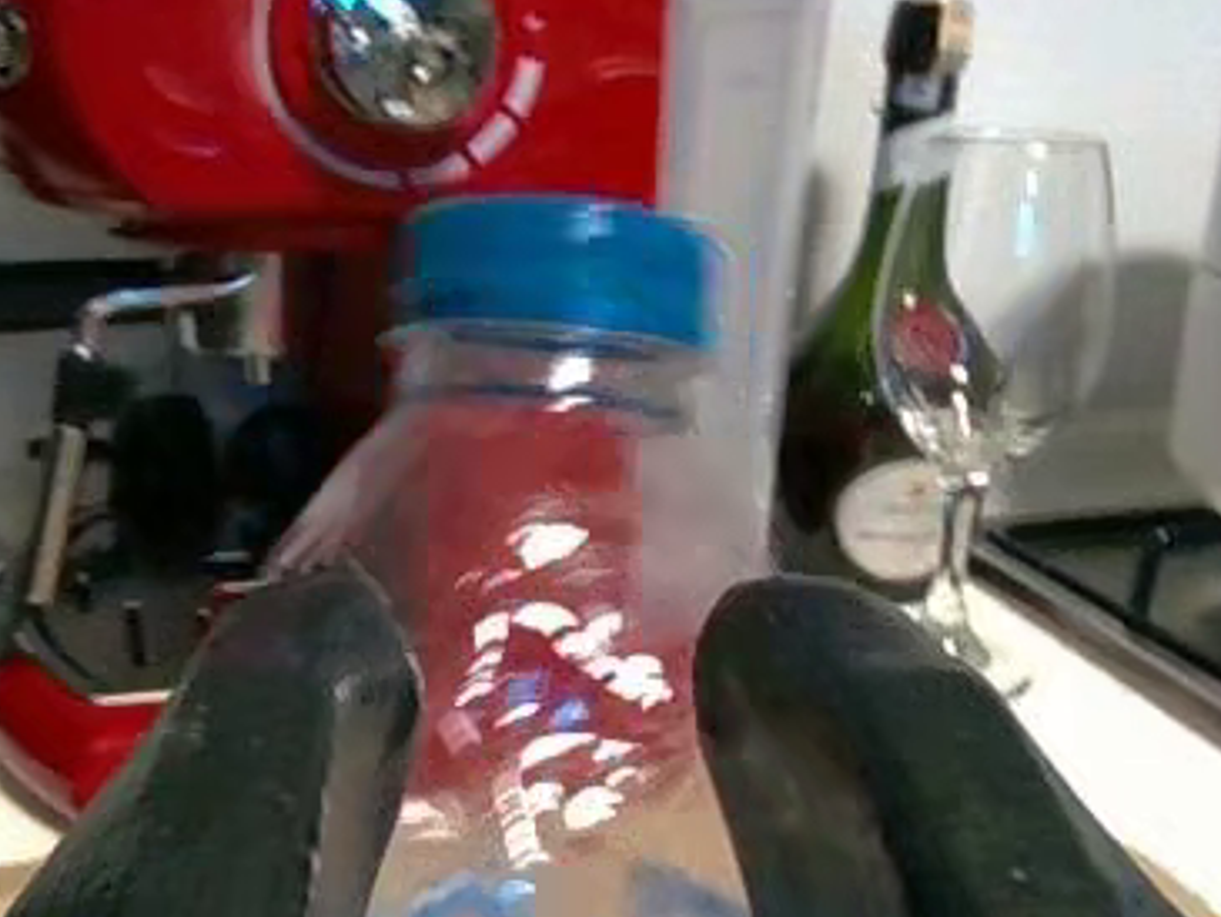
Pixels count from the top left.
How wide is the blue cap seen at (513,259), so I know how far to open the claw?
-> 1.2 centimeters.
